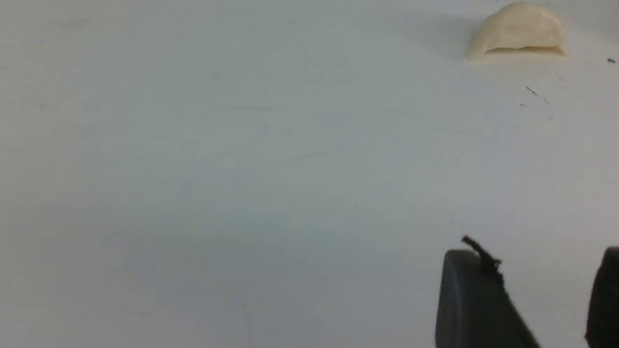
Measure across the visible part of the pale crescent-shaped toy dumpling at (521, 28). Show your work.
Physical size ~ 4.8 cm
Edges: (478, 31), (563, 27)
Apparent size = sqrt((563 - 478)**2 + (31 - 27)**2) = 85 px
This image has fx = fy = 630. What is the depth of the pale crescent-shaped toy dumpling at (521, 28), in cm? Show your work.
Depth = focal length * physical size / apparent size = 630 * 4.8 / 85 = 35.6 cm
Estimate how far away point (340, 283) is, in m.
0.23
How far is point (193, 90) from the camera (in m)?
0.29
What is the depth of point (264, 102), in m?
0.29
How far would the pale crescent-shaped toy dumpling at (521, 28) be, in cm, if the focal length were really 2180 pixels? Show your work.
Depth = focal length * physical size / apparent size = 2180 * 4.8 / 85 = 123.1 cm
